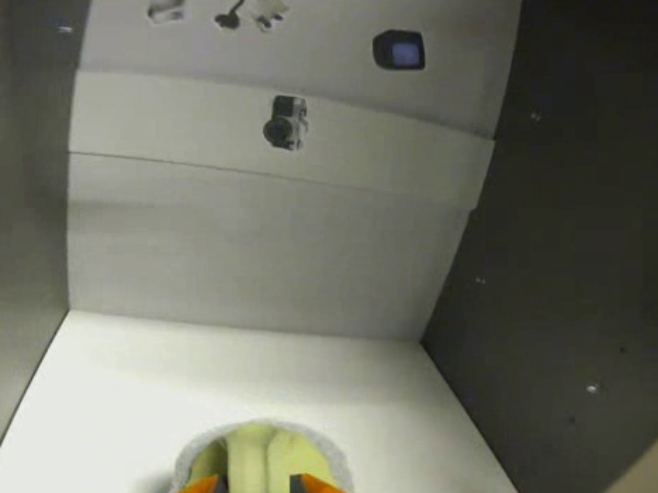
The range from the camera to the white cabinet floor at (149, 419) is 26 cm.
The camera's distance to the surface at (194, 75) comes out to 32 cm.
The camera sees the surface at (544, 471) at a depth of 24 cm.
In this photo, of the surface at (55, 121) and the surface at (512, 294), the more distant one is the surface at (512, 294).
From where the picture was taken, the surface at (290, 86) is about 34 cm away.
